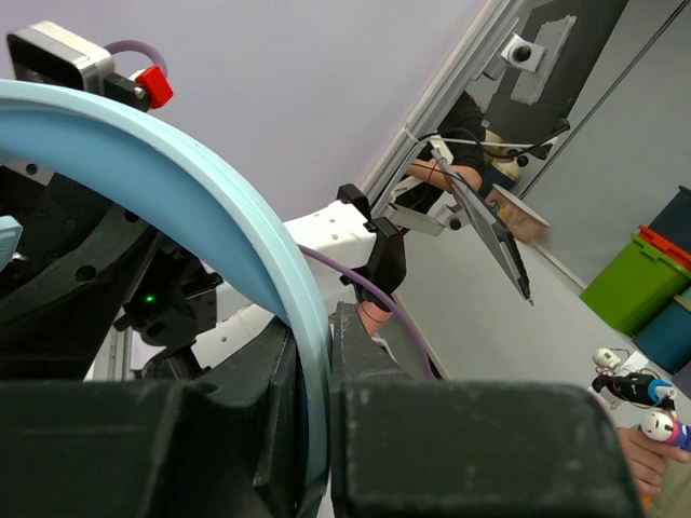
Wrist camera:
Say how far the surface at (435, 99) is from the surface at (248, 202).
Answer: 744 mm
Give me the depth of the surface at (435, 99).
Answer: 768 mm
the depth at the surface at (248, 202)?
Answer: 110 mm
The surface at (163, 169) or the surface at (266, 130): which one is nearer the camera?
Answer: the surface at (163, 169)
